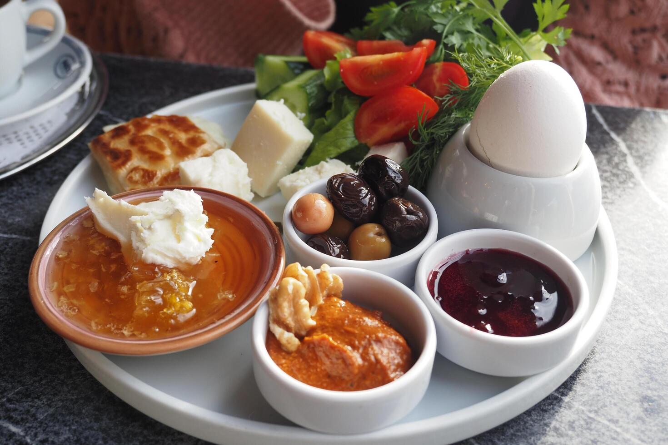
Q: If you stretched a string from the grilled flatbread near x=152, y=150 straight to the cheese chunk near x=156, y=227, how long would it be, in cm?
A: 8.6 cm
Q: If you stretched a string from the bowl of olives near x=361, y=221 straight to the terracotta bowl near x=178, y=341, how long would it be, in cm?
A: 9.6 cm
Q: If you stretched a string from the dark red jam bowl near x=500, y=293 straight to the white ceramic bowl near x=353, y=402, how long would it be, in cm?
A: 7.7 cm
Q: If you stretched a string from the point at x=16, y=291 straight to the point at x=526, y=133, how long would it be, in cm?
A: 21.7 cm
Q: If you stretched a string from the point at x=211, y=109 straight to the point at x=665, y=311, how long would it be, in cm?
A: 26.1 cm
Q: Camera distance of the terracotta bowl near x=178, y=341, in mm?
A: 296 mm
